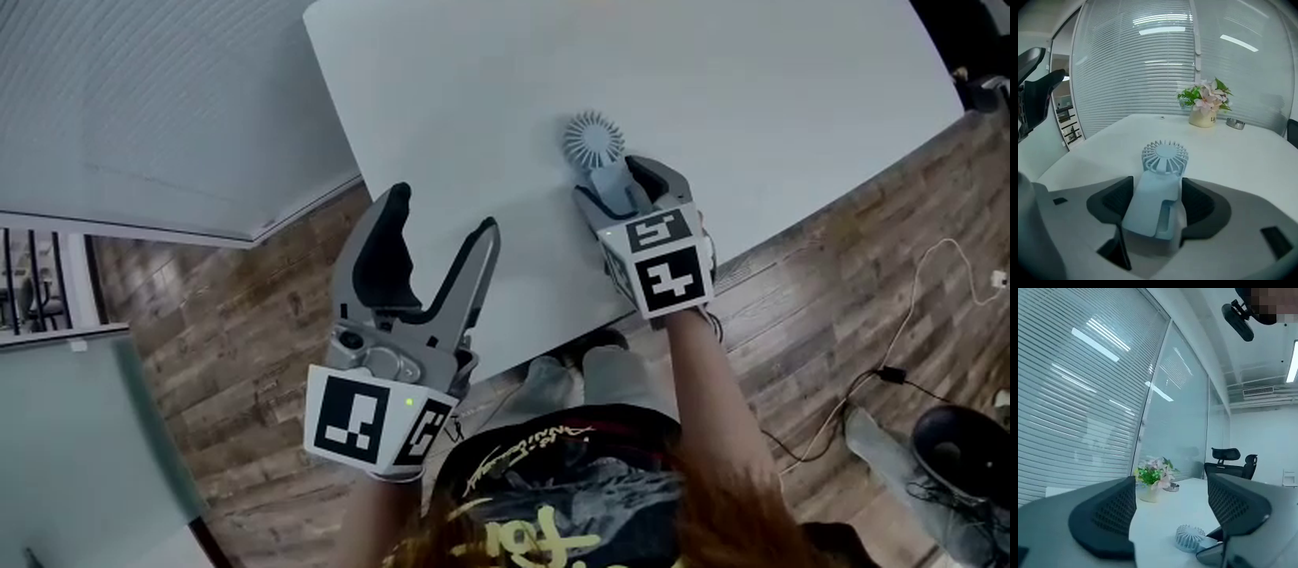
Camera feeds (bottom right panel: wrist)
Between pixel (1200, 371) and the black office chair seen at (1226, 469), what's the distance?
131.7 cm
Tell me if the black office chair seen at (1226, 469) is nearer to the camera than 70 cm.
no
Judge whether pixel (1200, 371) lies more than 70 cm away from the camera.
yes
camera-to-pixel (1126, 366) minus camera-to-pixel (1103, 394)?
8.5 cm
